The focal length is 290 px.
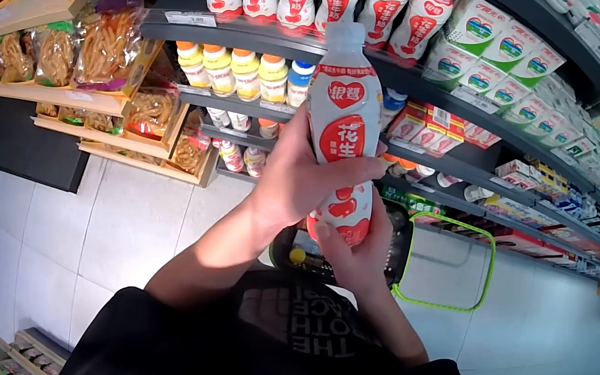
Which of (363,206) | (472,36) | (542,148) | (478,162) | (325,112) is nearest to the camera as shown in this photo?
(325,112)

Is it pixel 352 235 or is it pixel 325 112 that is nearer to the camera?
pixel 325 112

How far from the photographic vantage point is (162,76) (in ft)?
2.605

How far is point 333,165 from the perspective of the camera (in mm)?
235

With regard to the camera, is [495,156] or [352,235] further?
[495,156]

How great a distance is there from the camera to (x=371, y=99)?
0.708ft

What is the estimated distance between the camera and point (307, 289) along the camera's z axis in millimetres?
373

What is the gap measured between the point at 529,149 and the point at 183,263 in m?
0.759

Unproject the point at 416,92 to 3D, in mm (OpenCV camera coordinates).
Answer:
(244, -197, 541)

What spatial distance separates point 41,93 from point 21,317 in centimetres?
153.5

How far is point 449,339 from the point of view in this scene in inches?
51.18

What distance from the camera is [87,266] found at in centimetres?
119.2

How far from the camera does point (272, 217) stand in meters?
0.254

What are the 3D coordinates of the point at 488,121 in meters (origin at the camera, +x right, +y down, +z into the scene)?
(0.396, -0.140, 0.497)

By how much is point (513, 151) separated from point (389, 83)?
0.607 m

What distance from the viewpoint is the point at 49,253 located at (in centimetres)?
112.4

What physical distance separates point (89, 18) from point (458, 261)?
6.012ft

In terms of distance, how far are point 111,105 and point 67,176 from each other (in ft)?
3.250

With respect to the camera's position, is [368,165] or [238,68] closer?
[368,165]

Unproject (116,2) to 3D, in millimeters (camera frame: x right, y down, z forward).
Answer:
(-377, -406, 428)

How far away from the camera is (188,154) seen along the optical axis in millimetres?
1238

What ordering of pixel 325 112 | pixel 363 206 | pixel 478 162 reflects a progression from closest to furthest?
pixel 325 112
pixel 363 206
pixel 478 162

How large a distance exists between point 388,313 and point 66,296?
64.23 inches
